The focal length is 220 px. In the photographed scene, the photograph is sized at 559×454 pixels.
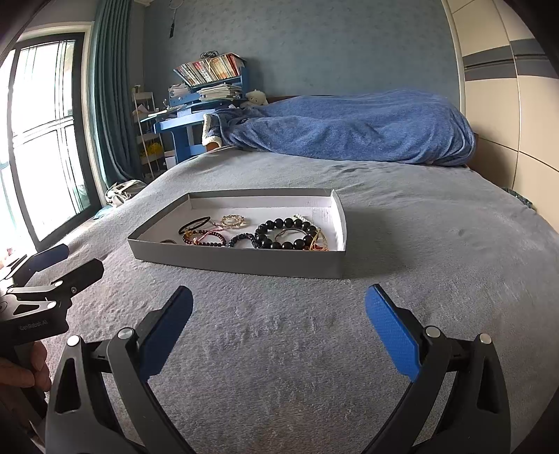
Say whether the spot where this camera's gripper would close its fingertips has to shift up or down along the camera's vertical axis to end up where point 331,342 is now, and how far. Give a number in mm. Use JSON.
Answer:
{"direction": "down", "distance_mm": 55}

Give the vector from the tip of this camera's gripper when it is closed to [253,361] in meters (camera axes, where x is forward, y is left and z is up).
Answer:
(0.014, 0.020, -0.066)

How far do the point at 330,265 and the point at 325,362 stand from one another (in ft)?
0.329

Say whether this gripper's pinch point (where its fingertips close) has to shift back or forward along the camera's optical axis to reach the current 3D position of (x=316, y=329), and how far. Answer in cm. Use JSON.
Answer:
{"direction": "forward", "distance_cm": 3.8}

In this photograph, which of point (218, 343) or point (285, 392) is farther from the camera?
point (218, 343)

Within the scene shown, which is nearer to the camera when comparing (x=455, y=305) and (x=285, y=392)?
(x=285, y=392)

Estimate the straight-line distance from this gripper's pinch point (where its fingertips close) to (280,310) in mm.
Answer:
73

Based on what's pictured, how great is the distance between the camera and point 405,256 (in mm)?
242

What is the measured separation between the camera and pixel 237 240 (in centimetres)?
30.1

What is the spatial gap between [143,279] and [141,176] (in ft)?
6.800

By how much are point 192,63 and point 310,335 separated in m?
2.069

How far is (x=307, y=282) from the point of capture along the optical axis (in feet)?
0.724

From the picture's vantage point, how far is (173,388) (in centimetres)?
11.5

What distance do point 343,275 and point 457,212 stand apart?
1.125 feet

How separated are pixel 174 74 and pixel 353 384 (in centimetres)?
243.4

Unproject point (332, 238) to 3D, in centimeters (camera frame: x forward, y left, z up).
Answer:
(29.2, -7.7, -1.2)

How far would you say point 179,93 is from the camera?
151.7cm

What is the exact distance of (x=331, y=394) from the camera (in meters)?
0.113

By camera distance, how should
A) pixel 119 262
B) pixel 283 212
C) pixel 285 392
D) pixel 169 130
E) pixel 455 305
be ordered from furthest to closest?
pixel 169 130
pixel 283 212
pixel 119 262
pixel 455 305
pixel 285 392

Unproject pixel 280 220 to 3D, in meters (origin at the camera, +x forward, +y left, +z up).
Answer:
(0.324, -0.005, 0.012)

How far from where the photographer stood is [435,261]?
0.732 ft

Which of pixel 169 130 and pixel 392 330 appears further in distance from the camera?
pixel 169 130

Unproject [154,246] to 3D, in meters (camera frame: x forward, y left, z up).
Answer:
(0.245, 0.157, -0.022)

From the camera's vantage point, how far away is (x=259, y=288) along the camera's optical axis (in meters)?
0.219

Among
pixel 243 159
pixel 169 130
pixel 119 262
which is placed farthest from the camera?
pixel 169 130

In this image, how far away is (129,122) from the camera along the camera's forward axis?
152.9 cm

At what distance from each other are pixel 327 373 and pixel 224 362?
79 millimetres
